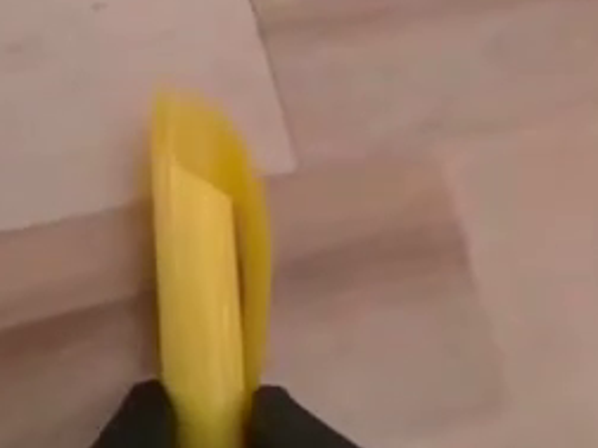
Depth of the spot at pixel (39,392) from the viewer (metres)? 0.094 metres
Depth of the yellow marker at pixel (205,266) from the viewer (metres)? 0.100 metres
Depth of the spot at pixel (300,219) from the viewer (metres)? 0.112 metres
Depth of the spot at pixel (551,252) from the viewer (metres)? 0.127 metres
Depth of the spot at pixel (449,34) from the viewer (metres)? 0.128 metres
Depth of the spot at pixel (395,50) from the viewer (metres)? 0.123 metres
